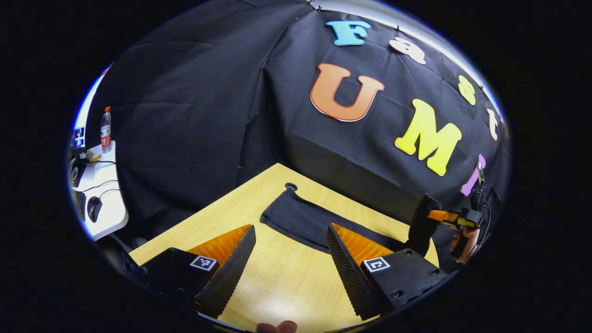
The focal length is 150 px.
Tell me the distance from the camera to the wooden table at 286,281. approximately 23 centimeters
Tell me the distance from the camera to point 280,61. approximately 53 centimeters
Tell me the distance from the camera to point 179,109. approximately 46 centimeters
